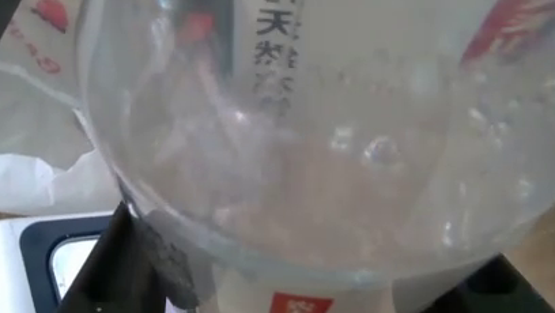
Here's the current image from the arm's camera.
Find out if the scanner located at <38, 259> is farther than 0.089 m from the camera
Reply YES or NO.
YES
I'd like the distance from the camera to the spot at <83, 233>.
0.193 m
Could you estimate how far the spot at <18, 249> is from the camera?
0.167 m
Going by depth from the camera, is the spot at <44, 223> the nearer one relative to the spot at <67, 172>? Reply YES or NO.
YES
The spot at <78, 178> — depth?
0.224 m
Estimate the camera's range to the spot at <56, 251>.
0.178 m
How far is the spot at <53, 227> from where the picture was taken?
0.183 m
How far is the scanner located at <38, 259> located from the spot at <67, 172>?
0.063 m
